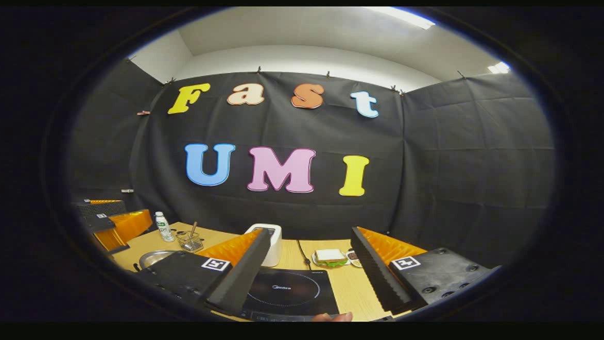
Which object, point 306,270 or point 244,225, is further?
point 244,225

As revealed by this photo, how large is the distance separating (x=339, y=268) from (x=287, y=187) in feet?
1.762

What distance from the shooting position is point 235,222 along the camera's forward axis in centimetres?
81.6

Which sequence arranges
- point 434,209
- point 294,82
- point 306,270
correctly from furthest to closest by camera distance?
1. point 294,82
2. point 434,209
3. point 306,270

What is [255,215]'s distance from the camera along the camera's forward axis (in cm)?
82.4

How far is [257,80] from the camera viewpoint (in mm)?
858

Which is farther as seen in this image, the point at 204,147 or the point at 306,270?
the point at 204,147

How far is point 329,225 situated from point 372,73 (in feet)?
4.401

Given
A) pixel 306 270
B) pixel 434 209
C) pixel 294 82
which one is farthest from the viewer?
pixel 294 82

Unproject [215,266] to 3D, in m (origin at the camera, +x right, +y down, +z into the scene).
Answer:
(-0.054, 0.064, 0.062)

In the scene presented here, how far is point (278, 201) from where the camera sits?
83.2 centimetres

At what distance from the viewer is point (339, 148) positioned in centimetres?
86.2

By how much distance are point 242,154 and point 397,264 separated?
883mm

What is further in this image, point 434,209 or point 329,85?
point 329,85

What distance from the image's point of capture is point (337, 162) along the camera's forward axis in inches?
33.79

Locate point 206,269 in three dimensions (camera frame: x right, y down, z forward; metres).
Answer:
(-0.058, 0.064, 0.056)

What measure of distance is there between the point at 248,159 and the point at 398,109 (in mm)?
1087

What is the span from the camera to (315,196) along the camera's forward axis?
84.3 cm

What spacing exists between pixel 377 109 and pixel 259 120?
0.768 m

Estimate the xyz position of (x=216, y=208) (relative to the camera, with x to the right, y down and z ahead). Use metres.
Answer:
(-0.523, 0.259, 0.808)

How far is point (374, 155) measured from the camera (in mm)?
874

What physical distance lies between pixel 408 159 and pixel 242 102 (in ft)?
3.778

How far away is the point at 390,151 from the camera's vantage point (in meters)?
0.883
